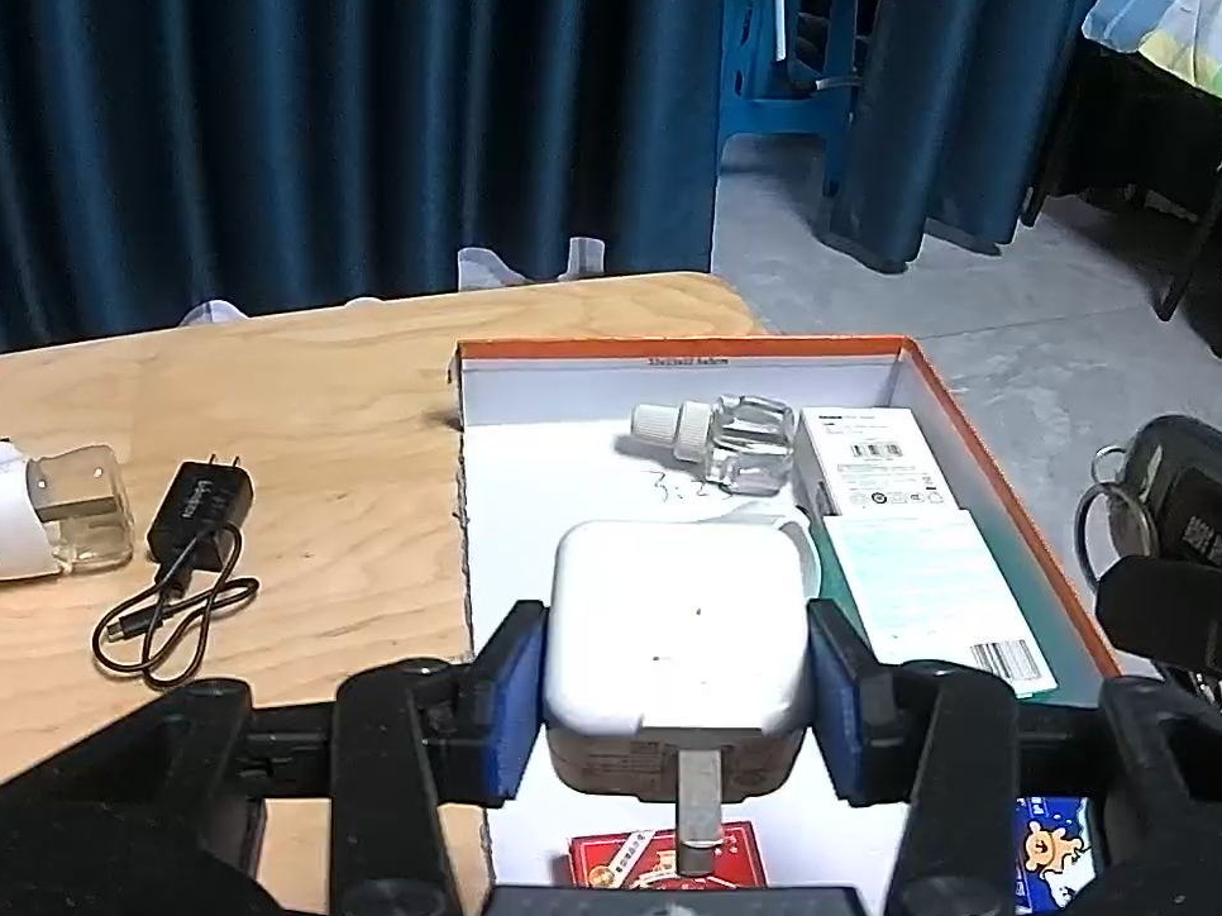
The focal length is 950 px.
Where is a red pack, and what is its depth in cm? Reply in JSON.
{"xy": [600, 859], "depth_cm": 27.5}
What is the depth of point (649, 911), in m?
0.06
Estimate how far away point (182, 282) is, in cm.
109.3
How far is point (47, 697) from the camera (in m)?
0.30
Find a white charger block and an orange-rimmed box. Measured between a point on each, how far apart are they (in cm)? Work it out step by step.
White charger block: pixel (677, 630), depth ≈ 14.0 cm
Orange-rimmed box: pixel (550, 459), depth ≈ 45.1 cm
Offset across the image ≈ 6.2 cm
Depth offset = 45.1 − 14.0 = 31.1 cm
Straight-line distance = √(offset across the image² + depth offset²) = √(6.2² + 31.1²) = 31.7 cm
